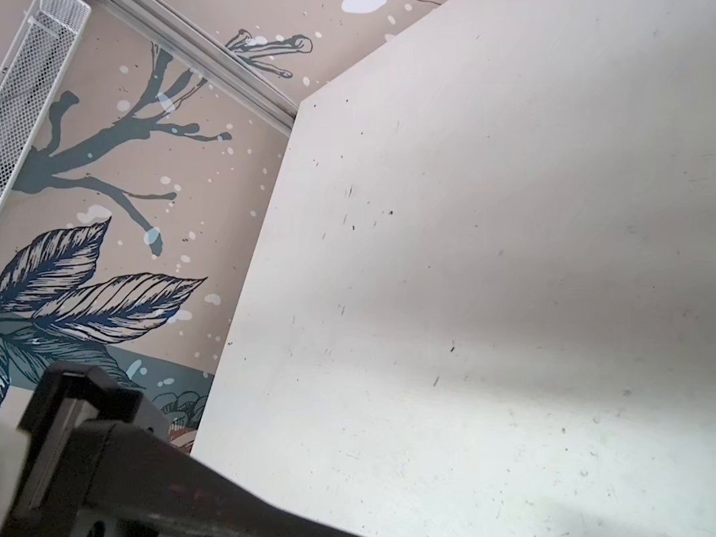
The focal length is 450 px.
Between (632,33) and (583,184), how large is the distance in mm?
113

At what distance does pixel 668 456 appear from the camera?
0.225 metres

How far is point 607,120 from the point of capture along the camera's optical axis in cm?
33.1

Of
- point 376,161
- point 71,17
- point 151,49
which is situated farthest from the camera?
point 151,49

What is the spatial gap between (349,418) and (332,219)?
9.79 inches

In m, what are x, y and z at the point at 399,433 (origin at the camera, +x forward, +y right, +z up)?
(0.363, 0.034, -0.127)

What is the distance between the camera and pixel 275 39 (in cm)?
72.9

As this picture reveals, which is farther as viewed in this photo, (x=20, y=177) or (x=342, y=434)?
(x=20, y=177)

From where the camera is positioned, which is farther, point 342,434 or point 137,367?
point 137,367

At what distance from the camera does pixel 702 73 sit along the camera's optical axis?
292mm

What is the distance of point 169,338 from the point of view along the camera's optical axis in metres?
0.714

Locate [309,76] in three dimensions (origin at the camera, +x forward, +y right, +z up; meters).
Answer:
(0.775, -0.080, 0.293)

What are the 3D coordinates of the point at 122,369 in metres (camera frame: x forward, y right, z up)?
(0.668, -0.355, -0.144)

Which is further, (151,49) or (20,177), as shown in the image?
(151,49)

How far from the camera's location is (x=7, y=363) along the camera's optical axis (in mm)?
585

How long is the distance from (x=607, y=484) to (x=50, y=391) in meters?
0.263

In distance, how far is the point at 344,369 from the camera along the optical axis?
1.472 ft

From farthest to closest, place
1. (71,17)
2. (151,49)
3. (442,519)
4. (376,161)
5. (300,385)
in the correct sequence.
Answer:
(151,49)
(71,17)
(376,161)
(300,385)
(442,519)

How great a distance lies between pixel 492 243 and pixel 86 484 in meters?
0.318

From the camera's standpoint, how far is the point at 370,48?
0.691 m

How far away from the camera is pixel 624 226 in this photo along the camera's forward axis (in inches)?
11.41

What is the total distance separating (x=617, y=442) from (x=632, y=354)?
0.156ft

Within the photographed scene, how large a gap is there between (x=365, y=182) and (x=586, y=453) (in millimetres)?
373
